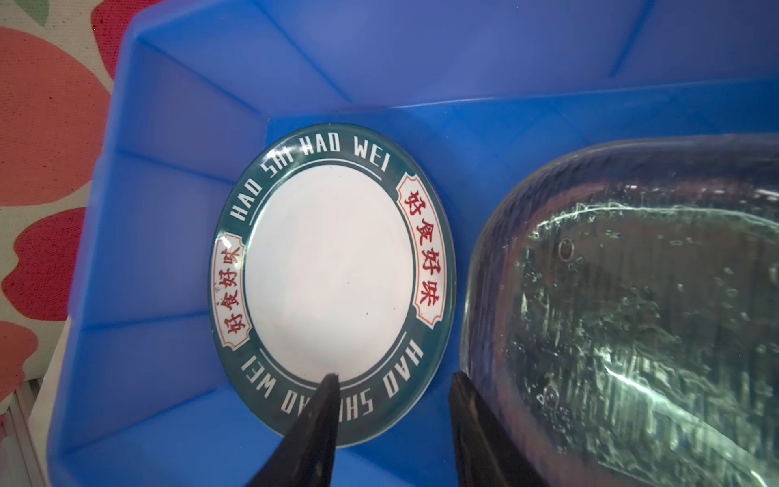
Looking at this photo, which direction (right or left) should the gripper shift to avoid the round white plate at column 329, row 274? right
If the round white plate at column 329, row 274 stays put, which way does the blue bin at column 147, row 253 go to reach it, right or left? right
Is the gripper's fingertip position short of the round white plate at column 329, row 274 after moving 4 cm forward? Yep
